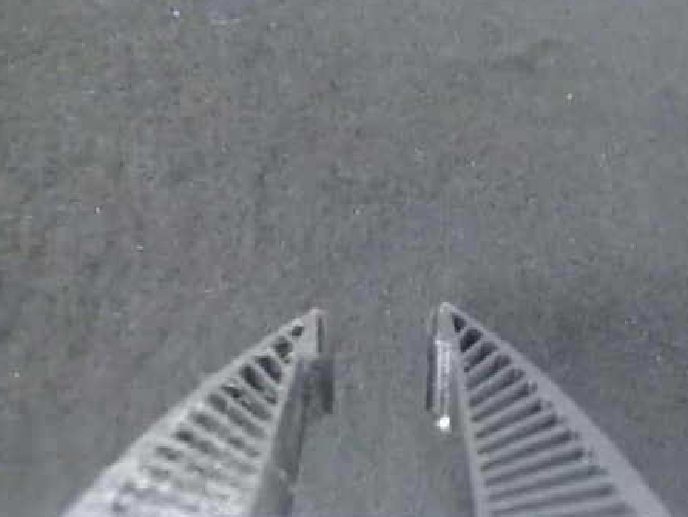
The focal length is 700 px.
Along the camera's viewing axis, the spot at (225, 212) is 196 mm out.
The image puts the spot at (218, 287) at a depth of 189 mm.
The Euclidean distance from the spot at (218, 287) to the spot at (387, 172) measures 56 mm.
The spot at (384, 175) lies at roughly 195 mm from the camera.
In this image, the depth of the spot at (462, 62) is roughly 205 mm.
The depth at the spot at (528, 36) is 205 mm.
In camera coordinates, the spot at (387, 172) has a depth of 195 mm.
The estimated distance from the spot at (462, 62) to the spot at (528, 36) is 22 mm.
